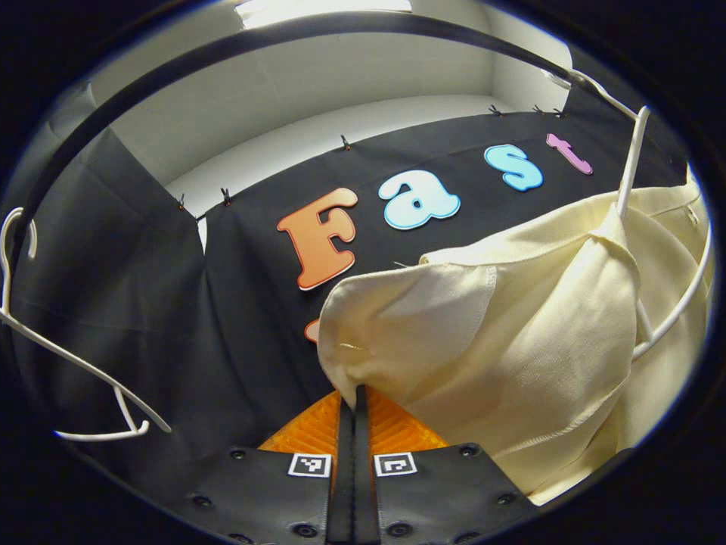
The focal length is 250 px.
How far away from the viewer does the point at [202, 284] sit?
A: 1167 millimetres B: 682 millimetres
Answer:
B: 682 millimetres
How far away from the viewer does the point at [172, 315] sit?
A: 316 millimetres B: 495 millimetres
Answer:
B: 495 millimetres
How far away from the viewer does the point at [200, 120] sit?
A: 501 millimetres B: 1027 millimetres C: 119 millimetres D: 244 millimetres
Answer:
B: 1027 millimetres
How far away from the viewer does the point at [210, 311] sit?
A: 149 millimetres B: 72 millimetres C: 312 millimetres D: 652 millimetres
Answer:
D: 652 millimetres
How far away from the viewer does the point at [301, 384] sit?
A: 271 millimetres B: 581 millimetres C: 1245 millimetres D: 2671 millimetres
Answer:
B: 581 millimetres
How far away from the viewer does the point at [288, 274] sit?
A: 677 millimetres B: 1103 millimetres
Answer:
A: 677 millimetres
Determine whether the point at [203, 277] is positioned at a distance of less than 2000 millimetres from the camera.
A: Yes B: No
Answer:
A: Yes
